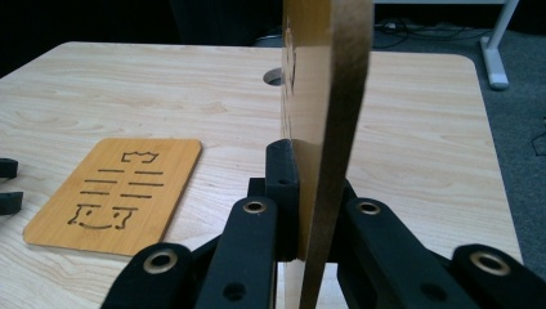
Input: How far back from the lens is point (247, 52)?
Output: 471 mm
Input: How far does point (95, 94) lie from the point of view of this shot?
Output: 443 mm
Input: For this image, determine the depth of point (401, 214).
Output: 231 mm
Input: Estimate how far from the lens point (406, 32) is.
Output: 1785 mm
Input: Please determine how far apart point (264, 155) and point (385, 160) are.
Output: 122 mm
